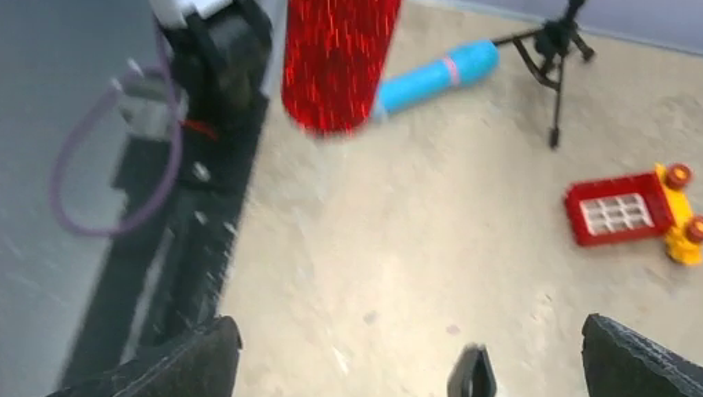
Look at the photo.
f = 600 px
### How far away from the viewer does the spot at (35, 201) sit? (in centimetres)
about 59.7 centimetres

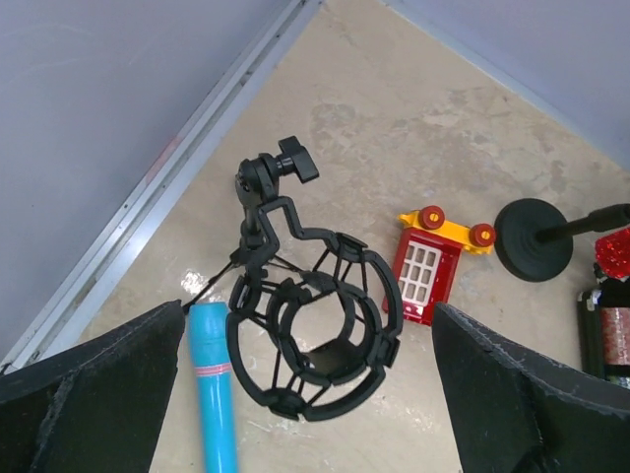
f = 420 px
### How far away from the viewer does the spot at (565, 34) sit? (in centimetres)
about 51.3 centimetres

